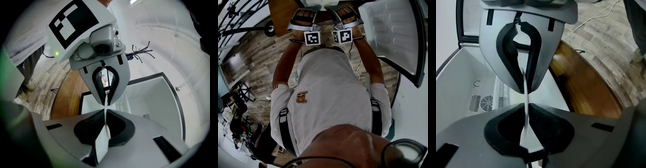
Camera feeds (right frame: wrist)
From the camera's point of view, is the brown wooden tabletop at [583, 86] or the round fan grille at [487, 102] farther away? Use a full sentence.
Between the round fan grille at [487, 102] and the brown wooden tabletop at [583, 86], the greater distance from the camera belongs to the round fan grille.
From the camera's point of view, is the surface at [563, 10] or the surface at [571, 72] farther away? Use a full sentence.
Between the surface at [571, 72] and the surface at [563, 10], the greater distance from the camera belongs to the surface at [571, 72].
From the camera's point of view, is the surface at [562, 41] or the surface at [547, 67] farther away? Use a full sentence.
Between the surface at [547, 67] and the surface at [562, 41], the greater distance from the camera belongs to the surface at [562, 41].
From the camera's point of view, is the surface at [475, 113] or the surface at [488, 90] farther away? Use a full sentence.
Between the surface at [488, 90] and the surface at [475, 113], the greater distance from the camera belongs to the surface at [488, 90].
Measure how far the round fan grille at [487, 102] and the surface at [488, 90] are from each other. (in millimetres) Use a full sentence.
The estimated distance from the surface at [488, 90] to the round fan grille at [487, 102] is 73 millimeters.
